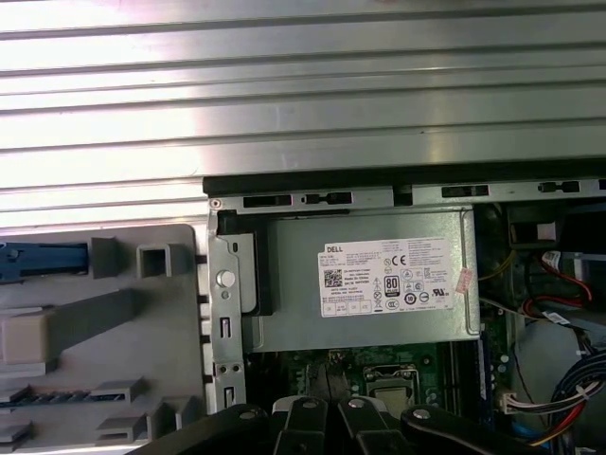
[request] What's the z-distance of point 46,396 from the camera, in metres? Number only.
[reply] 0.35
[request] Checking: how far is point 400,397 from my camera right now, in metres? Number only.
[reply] 0.35
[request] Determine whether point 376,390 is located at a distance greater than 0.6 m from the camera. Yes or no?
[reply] no
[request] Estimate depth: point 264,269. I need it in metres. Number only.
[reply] 0.21
